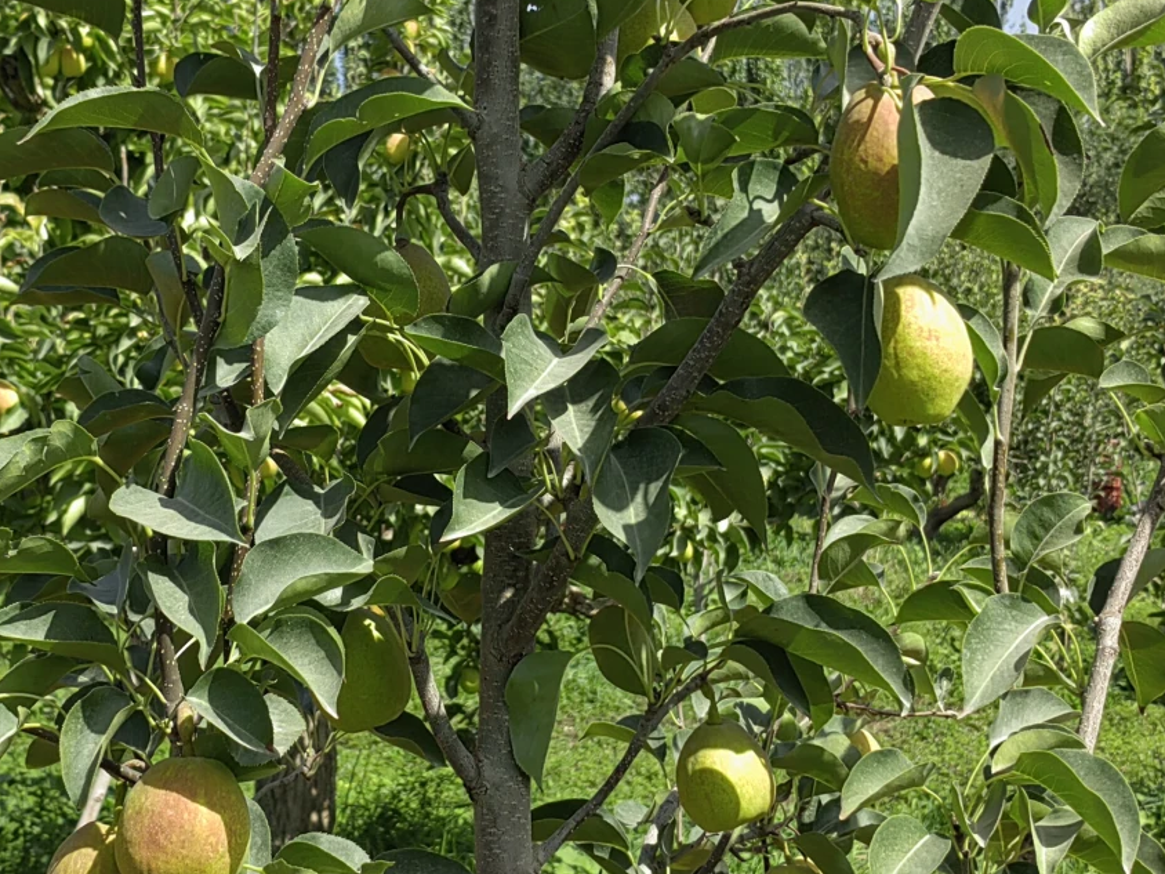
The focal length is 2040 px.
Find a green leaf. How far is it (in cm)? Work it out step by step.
Position in the image: (936, 177)
Opposite edges: (908, 275), (957, 98)
Size in the image = √((957 − 908)² + (275 − 98)²) = 184 px
Physical size ≈ 8.2 cm
Depth = focal length × physical size / size in the image = 2040 × 8.2 / 184 = 90.9 cm
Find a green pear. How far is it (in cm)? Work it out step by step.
Position in the image: (870, 164)
Opposite edges: (863, 246), (875, 82)
Size in the image = √((875 − 863)² + (246 − 82)²) = 164 px
Physical size ≈ 8.0 cm
Depth = focal length × physical size / size in the image = 2040 × 8.0 / 164 = 99.5 cm
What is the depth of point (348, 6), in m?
1.098
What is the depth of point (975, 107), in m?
0.944
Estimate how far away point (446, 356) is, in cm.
112.8
